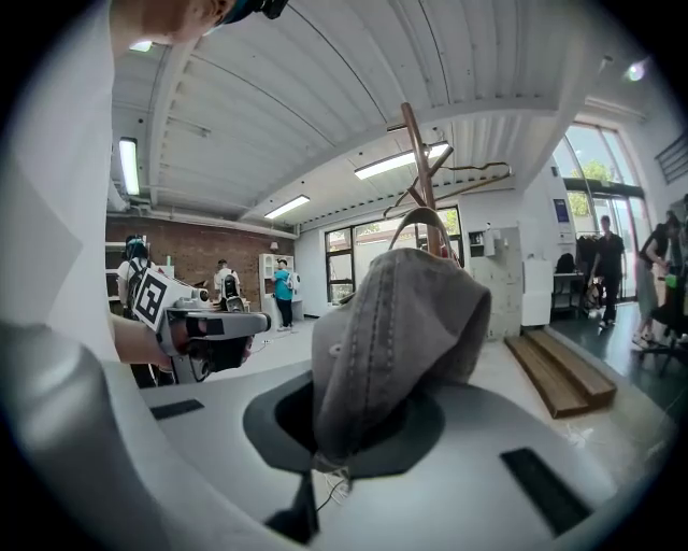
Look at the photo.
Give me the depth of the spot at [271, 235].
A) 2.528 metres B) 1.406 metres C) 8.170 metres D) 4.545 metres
D) 4.545 metres
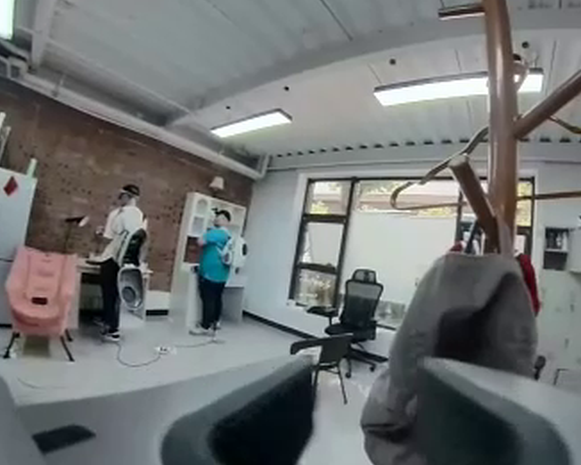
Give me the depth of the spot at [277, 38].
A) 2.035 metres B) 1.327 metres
A) 2.035 metres
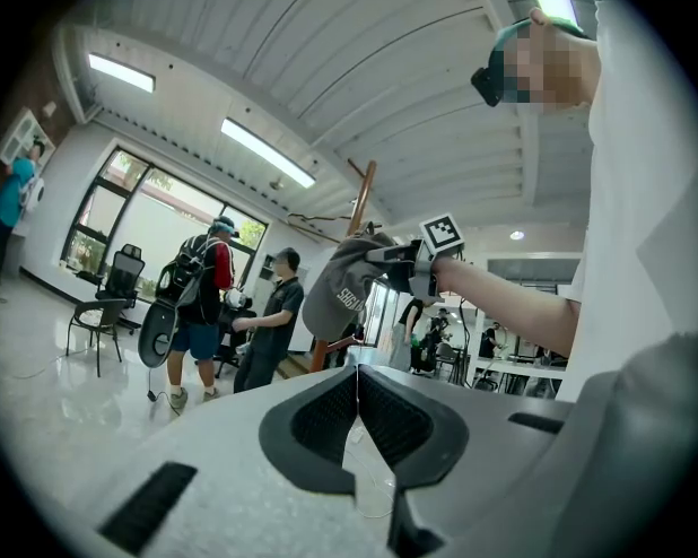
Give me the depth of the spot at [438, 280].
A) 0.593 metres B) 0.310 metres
B) 0.310 metres
